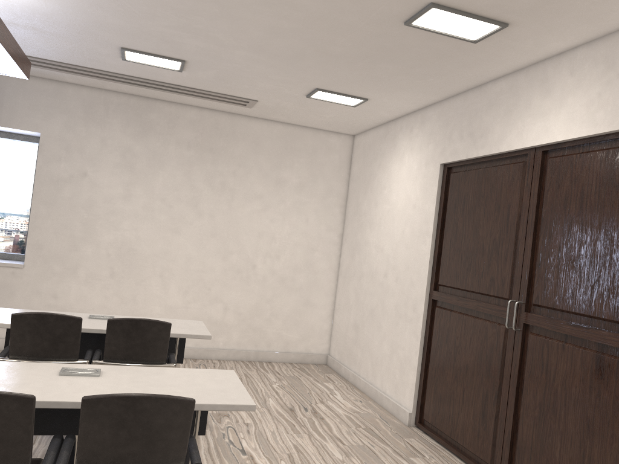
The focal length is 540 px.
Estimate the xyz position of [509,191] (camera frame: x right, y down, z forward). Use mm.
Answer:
(1457, -298, 3898)

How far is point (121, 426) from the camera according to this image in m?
1.83

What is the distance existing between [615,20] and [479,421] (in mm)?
2770

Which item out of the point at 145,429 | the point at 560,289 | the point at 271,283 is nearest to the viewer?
the point at 145,429

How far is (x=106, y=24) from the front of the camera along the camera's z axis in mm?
3935

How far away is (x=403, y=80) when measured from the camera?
4.43m

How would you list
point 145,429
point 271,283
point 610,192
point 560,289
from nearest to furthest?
point 145,429, point 610,192, point 560,289, point 271,283

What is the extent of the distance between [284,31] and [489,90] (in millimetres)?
1689

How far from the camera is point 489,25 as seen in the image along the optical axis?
3.18m

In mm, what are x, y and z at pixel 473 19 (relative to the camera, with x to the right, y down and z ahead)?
(954, -1244, 3127)

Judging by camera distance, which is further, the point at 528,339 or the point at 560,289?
the point at 528,339

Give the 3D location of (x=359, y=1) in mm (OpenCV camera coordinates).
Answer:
(288, -1332, 3094)

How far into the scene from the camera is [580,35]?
3.21m

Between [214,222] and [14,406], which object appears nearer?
[14,406]

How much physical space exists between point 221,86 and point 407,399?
344cm

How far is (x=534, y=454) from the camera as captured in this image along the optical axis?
338 centimetres

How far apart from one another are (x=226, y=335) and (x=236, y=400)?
4.13 meters

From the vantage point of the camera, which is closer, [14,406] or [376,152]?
[14,406]

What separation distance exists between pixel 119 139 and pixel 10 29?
1823 millimetres

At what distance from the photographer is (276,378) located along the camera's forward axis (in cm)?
582

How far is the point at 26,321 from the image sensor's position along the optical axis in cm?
306

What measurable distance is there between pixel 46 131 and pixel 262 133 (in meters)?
2.37

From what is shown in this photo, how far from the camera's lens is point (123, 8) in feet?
11.8
